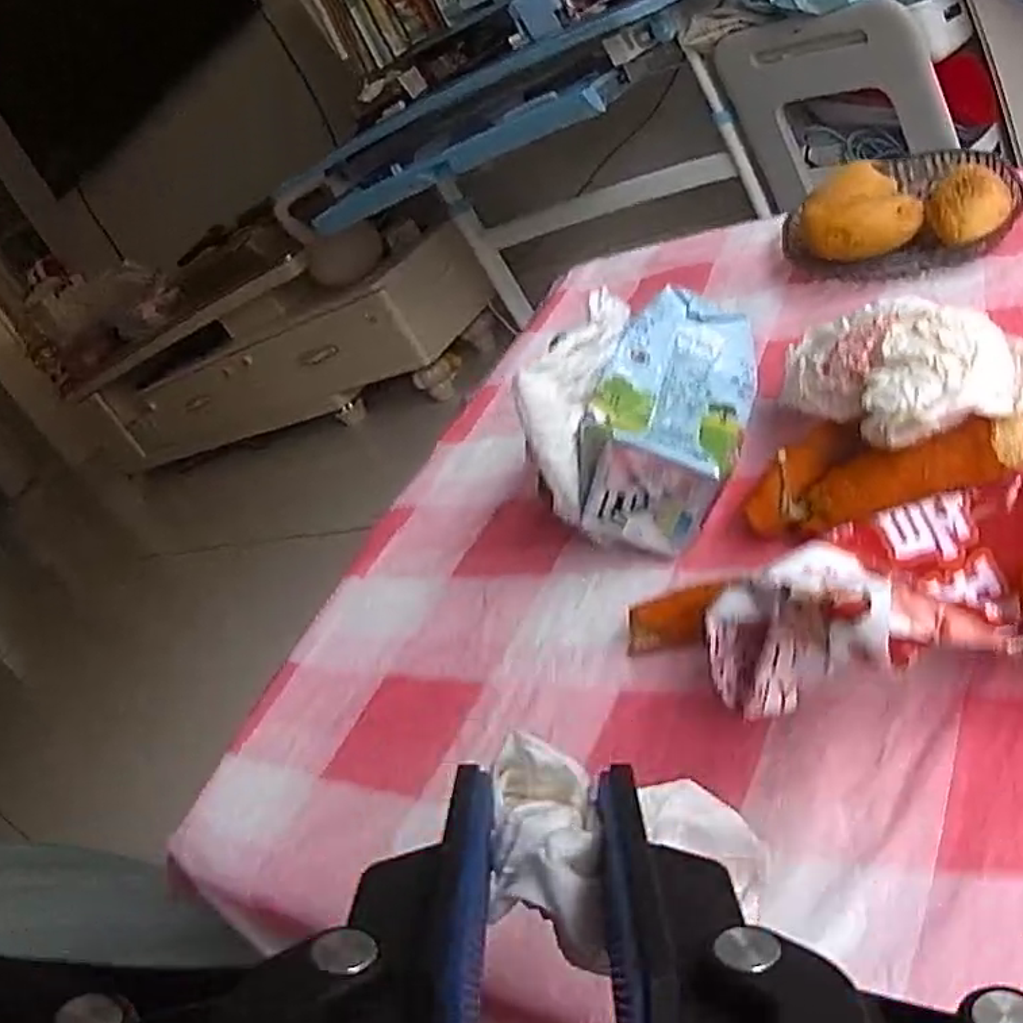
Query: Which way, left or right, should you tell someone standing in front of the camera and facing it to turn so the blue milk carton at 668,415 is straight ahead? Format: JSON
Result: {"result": "left"}
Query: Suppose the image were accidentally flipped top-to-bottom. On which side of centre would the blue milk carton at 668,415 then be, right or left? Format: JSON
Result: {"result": "right"}
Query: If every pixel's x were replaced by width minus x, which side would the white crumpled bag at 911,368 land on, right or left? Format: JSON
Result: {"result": "left"}
